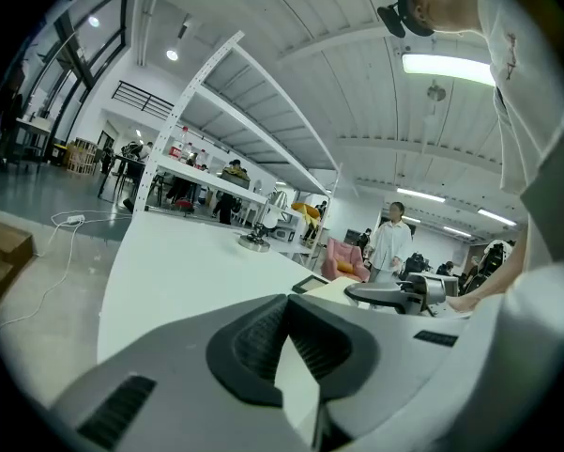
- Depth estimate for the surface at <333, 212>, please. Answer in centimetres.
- Depth: 458 cm.
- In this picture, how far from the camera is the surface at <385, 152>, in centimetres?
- Maybe 222 cm.
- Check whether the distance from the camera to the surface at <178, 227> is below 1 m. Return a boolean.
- True
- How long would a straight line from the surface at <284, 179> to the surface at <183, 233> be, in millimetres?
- Approximately 1497 mm.
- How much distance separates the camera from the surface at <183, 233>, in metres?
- Looks like 0.45 m.
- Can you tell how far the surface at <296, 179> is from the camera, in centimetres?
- About 155 cm.
